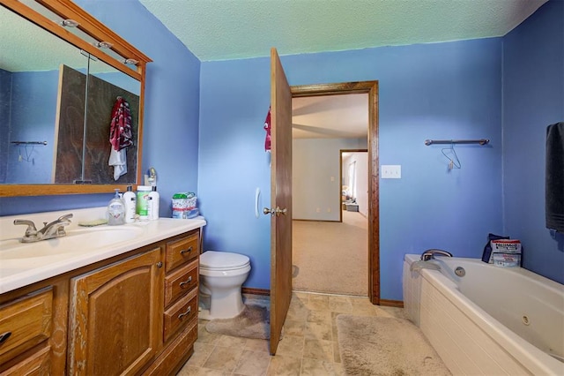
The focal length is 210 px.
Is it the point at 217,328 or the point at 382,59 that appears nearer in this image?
the point at 217,328

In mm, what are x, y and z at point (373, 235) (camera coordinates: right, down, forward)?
(829, 429, 1911)

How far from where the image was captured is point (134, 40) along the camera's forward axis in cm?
146

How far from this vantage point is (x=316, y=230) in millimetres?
4793

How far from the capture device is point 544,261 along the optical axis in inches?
56.1

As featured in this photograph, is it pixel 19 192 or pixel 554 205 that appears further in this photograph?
pixel 554 205

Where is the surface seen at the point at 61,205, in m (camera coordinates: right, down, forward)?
(-1.13, 0.09, 1.07)

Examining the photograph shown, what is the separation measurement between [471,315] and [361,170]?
6.72 m

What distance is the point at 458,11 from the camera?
4.91 feet

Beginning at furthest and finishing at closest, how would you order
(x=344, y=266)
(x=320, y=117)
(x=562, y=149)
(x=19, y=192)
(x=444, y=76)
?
(x=320, y=117) > (x=344, y=266) > (x=444, y=76) > (x=562, y=149) > (x=19, y=192)

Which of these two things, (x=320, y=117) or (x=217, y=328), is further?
(x=320, y=117)

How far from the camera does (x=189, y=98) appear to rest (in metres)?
2.03

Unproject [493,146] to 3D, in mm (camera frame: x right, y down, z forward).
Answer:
(1787, -347, 1780)

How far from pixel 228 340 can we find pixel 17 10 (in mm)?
2041

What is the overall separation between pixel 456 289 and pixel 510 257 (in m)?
0.76

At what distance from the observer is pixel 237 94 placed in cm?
213

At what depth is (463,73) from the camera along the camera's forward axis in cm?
181

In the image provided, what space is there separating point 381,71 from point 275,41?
99 cm

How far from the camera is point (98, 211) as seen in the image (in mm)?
1220

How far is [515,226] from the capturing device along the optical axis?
5.40ft

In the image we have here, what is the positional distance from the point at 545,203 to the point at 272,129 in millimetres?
1817

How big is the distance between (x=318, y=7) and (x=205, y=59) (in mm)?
1234

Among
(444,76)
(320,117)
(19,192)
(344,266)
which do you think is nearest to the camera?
(19,192)
